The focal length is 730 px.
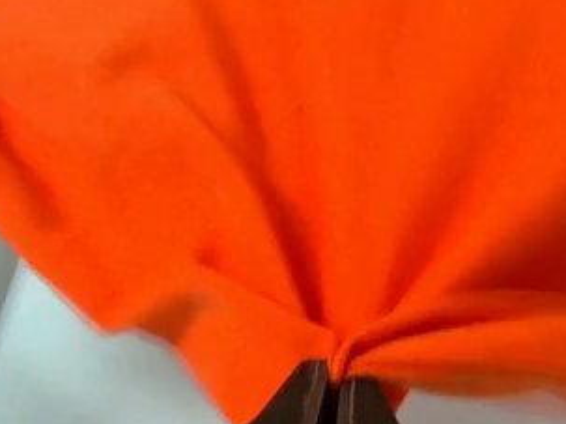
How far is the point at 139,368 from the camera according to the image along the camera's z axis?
65.8 cm

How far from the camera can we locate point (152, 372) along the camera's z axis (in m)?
0.644

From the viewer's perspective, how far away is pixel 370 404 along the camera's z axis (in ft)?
0.384

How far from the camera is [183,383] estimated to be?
612 millimetres

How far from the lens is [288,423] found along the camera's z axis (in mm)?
109

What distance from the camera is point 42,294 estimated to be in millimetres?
800

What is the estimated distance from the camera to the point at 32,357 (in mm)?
786

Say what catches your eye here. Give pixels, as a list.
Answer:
- cloth (479,103)

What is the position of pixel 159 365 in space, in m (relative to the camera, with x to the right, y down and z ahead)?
(-0.106, 0.133, 0.639)

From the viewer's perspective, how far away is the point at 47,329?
0.778 metres
